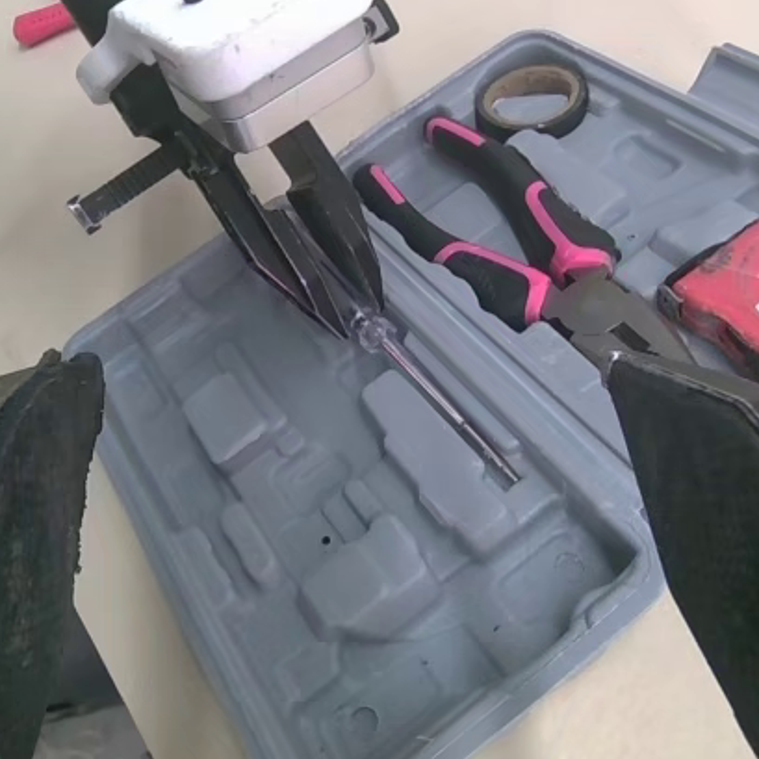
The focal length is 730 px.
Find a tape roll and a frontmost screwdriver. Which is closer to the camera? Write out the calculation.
Tape roll: at (537, 78), depth ≈ 31.1 cm
Frontmost screwdriver: at (372, 329), depth ≈ 25.7 cm
Comparison: 25.7 < 31.1
Closer: frontmost screwdriver
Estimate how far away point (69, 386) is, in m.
0.088
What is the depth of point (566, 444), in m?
0.213
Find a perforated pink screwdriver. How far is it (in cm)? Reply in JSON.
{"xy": [38, 26], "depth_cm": 46.8}
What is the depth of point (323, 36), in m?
0.155
